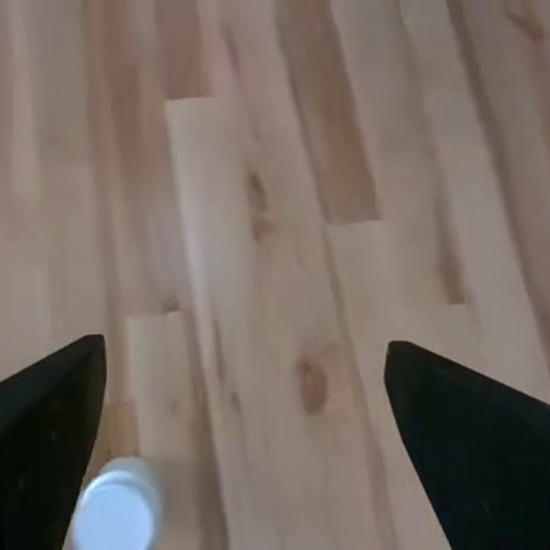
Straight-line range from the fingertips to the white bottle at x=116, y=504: 0.148m.
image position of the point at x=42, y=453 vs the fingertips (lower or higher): Lower.
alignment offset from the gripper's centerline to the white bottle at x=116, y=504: Left 0.052m, down 0.116m.
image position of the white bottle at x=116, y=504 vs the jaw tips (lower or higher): Lower.
